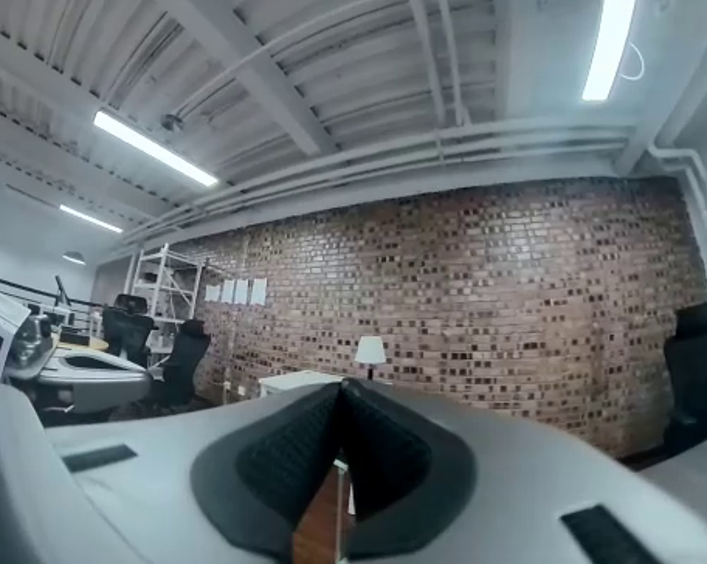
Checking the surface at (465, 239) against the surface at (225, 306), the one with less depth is the surface at (465, 239).
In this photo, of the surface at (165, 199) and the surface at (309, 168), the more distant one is the surface at (165, 199).
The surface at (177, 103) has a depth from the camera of 1.36 metres.
